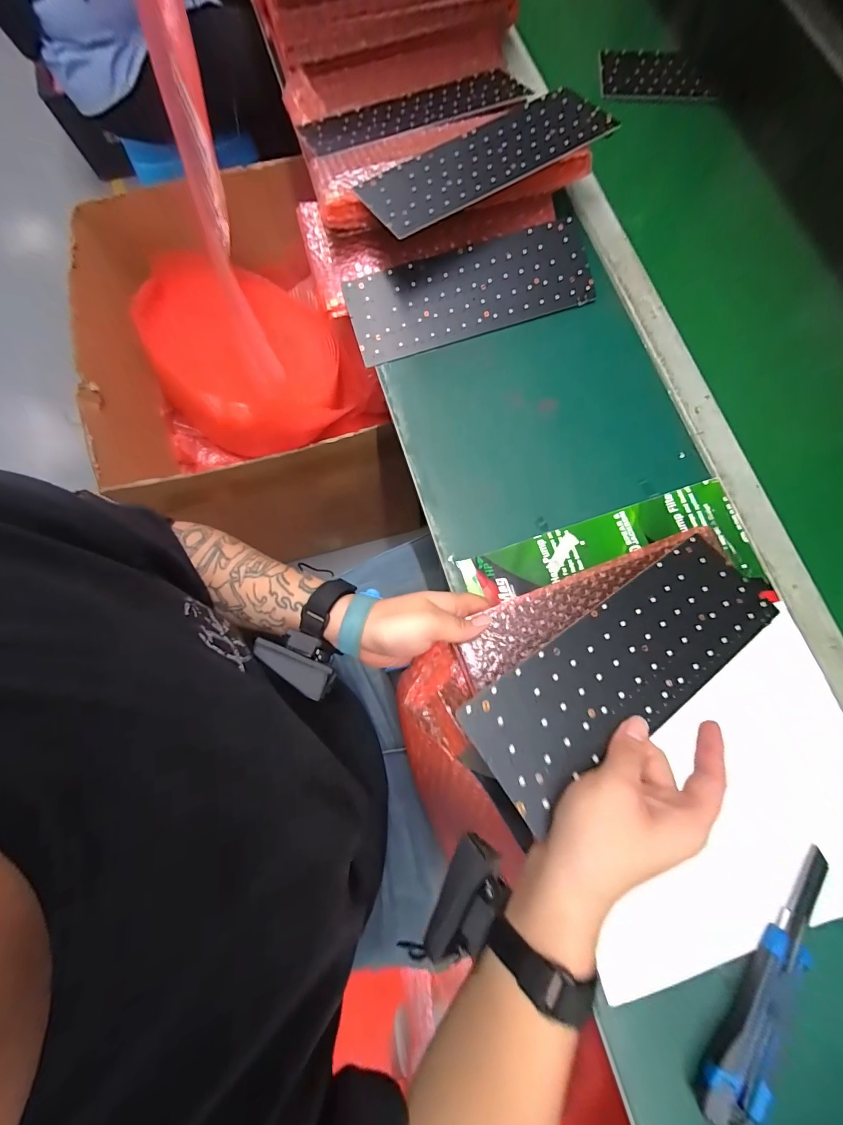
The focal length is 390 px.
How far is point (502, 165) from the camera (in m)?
0.405
